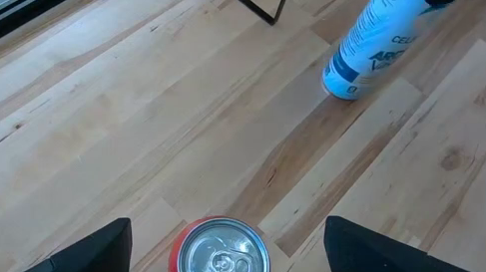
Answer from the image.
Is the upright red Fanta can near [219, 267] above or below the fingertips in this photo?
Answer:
below
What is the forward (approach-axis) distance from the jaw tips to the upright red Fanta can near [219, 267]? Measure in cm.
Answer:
about 6.2 centimetres
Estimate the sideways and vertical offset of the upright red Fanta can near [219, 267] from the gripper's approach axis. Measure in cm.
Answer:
right: 0.1 centimetres / down: 5.7 centimetres
